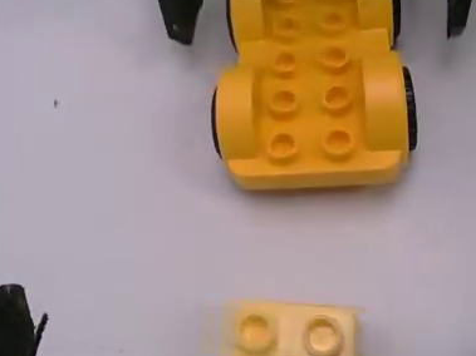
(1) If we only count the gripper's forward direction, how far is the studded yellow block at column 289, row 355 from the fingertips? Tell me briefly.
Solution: Around 0.01 metres to go.
